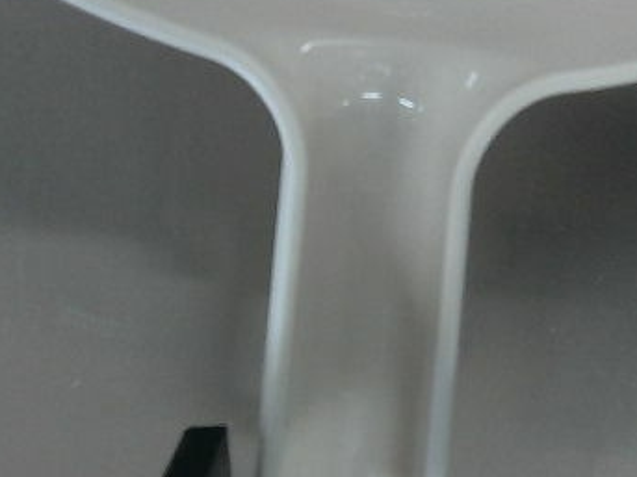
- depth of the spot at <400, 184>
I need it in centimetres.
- 14.7 centimetres
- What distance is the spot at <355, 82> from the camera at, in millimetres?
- 146 millimetres
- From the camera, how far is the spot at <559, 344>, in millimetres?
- 218 millimetres
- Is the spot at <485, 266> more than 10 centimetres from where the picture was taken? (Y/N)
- Y
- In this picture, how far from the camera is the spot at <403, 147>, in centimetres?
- 14.7 centimetres
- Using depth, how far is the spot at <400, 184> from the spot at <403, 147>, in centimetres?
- 0.6 centimetres
